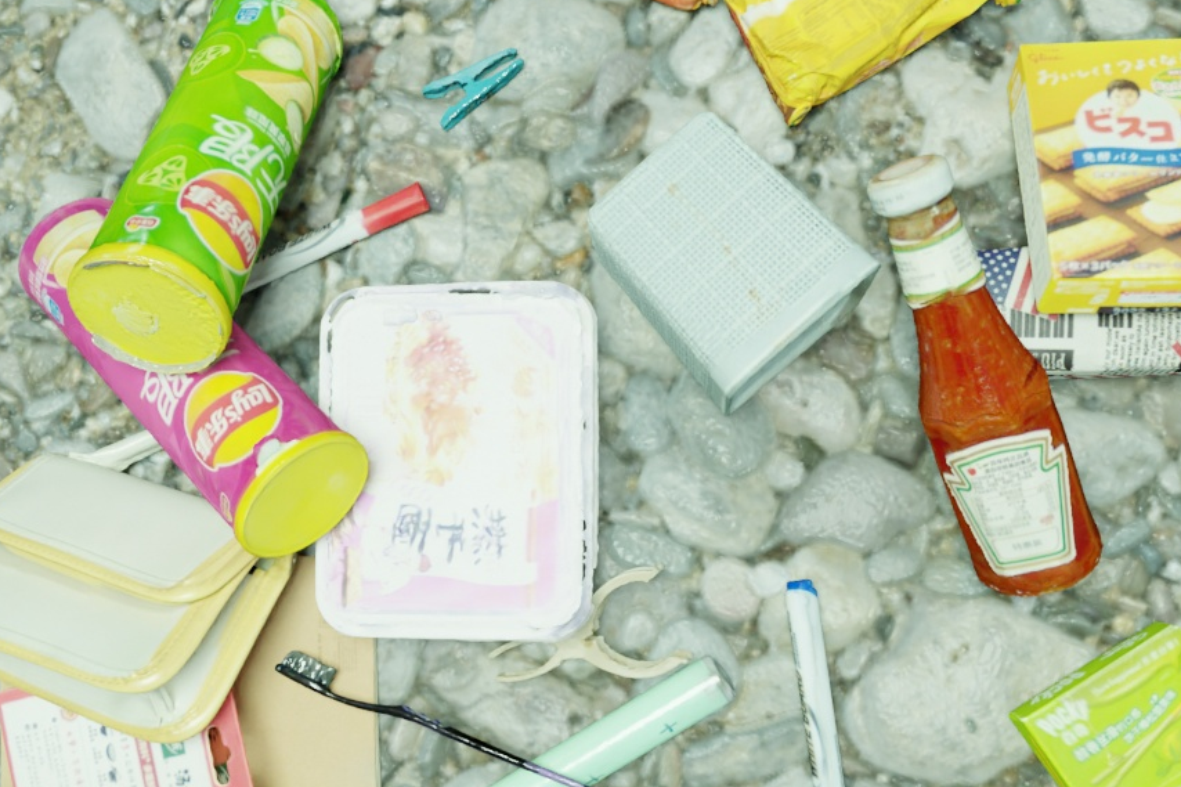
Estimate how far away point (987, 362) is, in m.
0.539
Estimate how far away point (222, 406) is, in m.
0.587
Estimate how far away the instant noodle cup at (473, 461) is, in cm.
63.6
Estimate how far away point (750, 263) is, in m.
0.565
